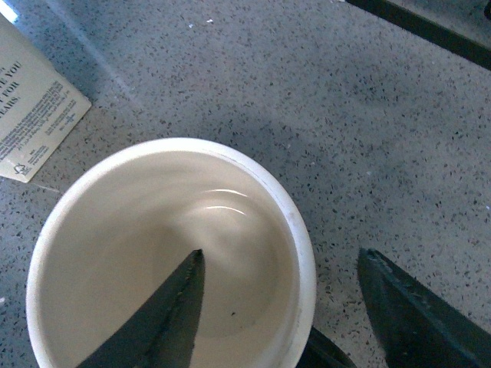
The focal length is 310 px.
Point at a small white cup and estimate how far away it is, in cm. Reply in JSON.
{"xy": [166, 198], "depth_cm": 14.8}
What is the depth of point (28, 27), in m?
0.251
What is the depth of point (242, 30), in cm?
23.3
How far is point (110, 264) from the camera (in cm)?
13.4
